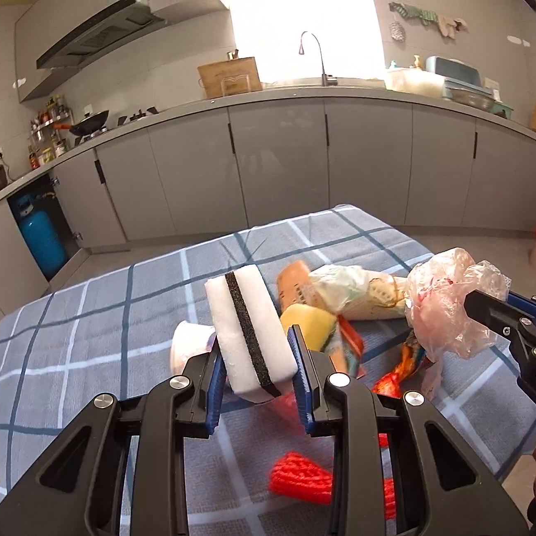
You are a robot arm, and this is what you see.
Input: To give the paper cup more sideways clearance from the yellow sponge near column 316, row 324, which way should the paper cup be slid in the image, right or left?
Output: Left
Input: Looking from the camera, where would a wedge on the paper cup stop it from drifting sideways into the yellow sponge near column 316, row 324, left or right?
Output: Right
